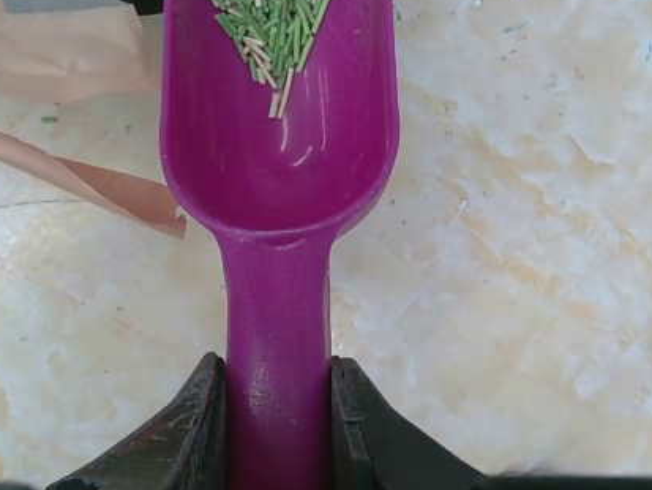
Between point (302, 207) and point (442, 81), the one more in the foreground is point (302, 207).
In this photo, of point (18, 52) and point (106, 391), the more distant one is point (106, 391).
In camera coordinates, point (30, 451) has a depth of 0.244 m.
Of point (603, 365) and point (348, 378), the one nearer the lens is point (348, 378).
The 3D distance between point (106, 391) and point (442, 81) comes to 0.191 m.
